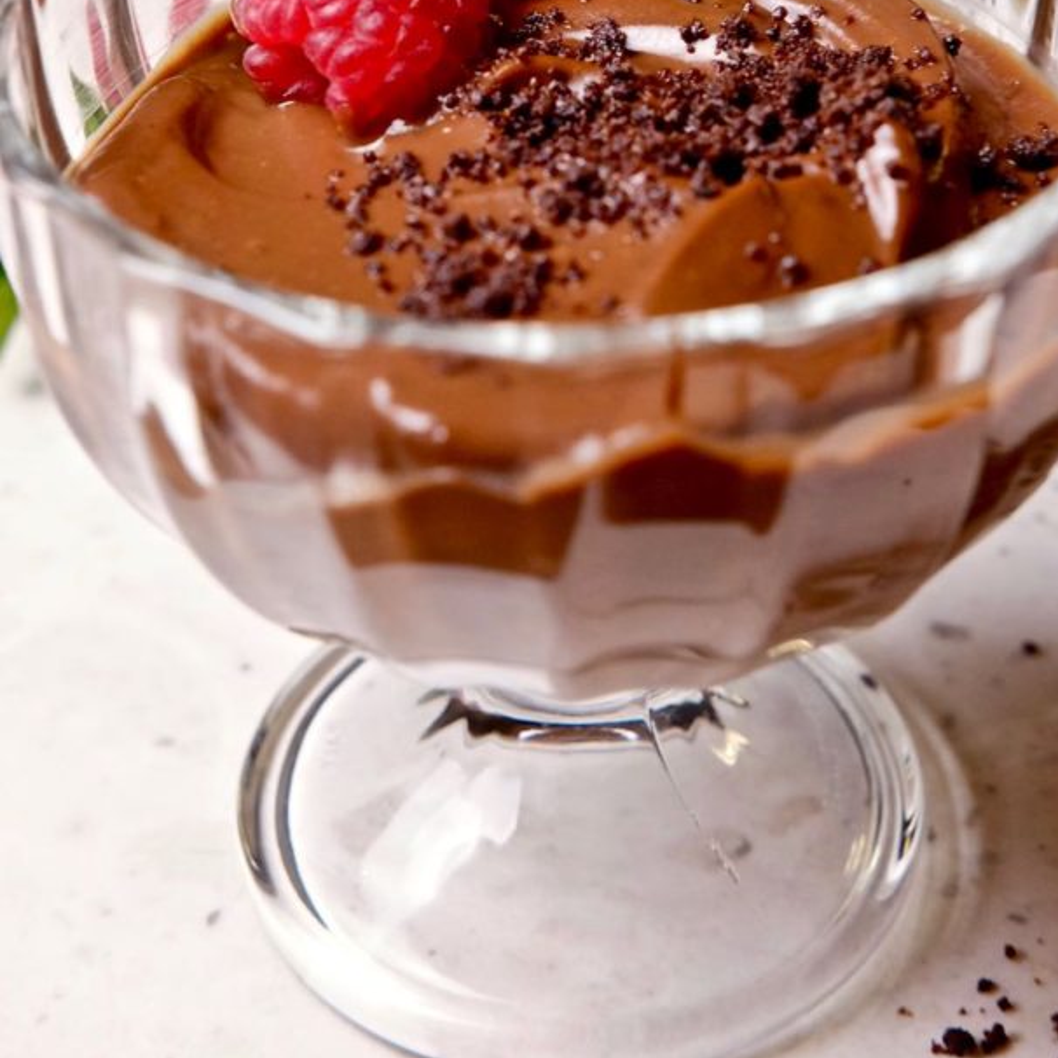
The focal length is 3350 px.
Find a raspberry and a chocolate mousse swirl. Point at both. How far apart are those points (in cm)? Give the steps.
Raspberry: pixel (365, 14), depth ≈ 28.3 cm
Chocolate mousse swirl: pixel (615, 149), depth ≈ 27.6 cm
Gap across the image ≈ 2.4 cm
Depth gap = 28.3 − 27.6 = 0.7 cm
Straight-line distance = √(gap across the image² + depth gap²) = √(2.4² + 0.7²) = 2.5 cm
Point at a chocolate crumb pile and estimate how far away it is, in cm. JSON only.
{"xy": [648, 152], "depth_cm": 27.5}
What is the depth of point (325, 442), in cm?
25.1
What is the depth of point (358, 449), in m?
0.251
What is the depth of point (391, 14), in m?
0.283
